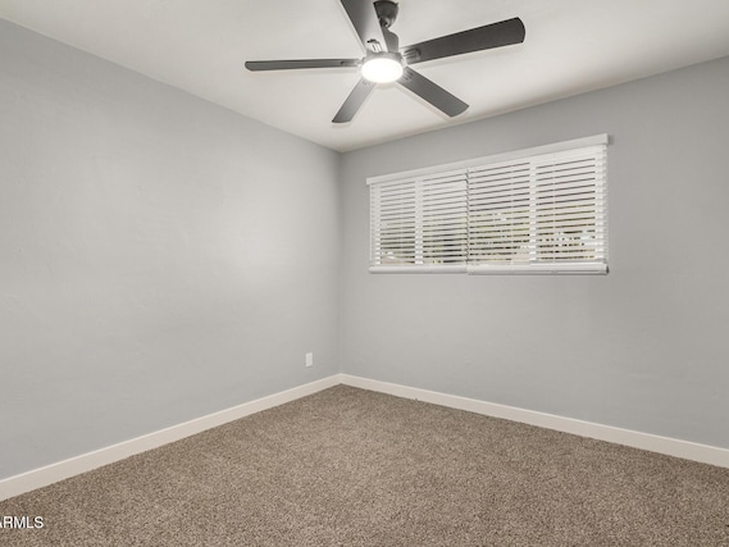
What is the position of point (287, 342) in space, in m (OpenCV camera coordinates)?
(-0.69, 0.62, 3.65)

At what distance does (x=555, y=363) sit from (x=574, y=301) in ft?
1.55

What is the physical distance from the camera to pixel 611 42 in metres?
2.27

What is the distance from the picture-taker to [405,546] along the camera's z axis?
1702 millimetres

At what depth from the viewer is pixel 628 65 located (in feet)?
8.25

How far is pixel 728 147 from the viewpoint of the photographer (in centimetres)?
240

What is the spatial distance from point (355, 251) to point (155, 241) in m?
1.94

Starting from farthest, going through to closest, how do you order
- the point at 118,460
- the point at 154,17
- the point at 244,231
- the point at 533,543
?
the point at 244,231 > the point at 118,460 > the point at 154,17 > the point at 533,543

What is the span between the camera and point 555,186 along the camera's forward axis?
2975 mm

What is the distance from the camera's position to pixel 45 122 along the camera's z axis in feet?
7.28

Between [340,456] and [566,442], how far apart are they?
1521mm

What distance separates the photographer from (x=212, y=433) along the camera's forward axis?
2.91 meters

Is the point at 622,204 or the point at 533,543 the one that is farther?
the point at 622,204

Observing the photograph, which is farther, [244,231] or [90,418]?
[244,231]

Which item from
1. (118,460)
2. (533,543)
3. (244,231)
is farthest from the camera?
(244,231)

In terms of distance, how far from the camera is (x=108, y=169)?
2.47 m

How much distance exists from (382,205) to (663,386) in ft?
8.52

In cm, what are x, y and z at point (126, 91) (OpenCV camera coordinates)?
(-149, -114, 256)

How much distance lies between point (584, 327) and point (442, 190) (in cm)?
157

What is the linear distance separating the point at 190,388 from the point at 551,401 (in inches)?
103

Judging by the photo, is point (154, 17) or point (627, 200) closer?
point (154, 17)

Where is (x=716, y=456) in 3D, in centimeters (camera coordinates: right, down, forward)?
(208, 108, 243)

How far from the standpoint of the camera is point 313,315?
3925 millimetres
